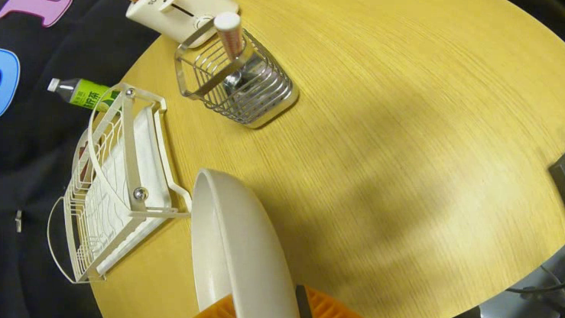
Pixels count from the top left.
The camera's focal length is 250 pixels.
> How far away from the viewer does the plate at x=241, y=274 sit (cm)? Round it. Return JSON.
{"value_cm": 8}
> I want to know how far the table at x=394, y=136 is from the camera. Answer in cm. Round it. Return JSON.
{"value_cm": 19}
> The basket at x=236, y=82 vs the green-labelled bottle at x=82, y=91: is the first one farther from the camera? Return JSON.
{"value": false}
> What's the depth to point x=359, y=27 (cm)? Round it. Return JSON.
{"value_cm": 24}
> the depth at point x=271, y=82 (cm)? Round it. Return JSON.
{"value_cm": 21}
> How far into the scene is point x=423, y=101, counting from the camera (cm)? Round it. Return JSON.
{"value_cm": 18}
